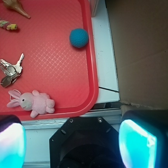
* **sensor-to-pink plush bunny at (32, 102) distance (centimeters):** 26.3
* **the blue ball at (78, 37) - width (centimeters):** 4.1
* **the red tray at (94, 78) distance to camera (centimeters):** 27.9
